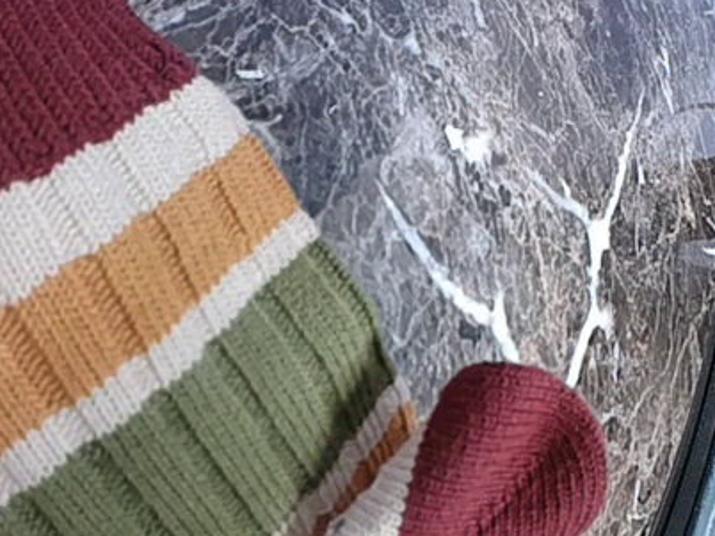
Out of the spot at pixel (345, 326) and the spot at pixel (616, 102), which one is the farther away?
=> The spot at pixel (616, 102) is the more distant one.
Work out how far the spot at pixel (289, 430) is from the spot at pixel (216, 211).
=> Straight line: 1.4 in.
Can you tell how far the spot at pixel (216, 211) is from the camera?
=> The depth is 3.5 in.
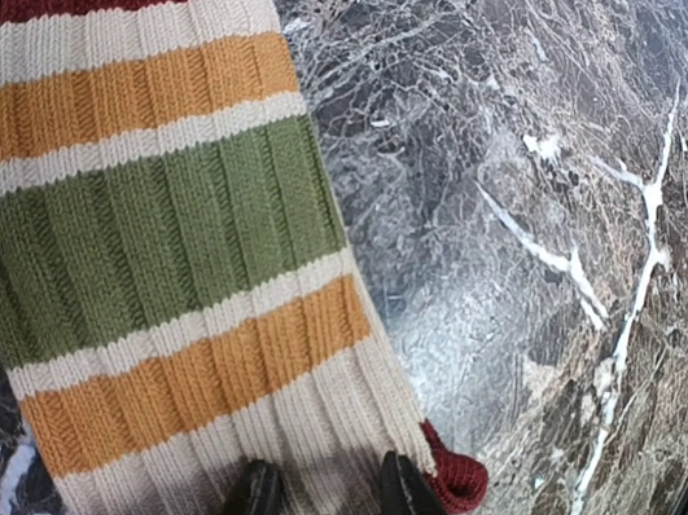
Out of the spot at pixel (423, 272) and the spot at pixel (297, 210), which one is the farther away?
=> The spot at pixel (423, 272) is the more distant one.
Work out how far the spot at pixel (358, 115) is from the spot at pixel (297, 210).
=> Straight line: 1.7 in.
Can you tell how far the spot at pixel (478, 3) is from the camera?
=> The depth is 5.9 in.
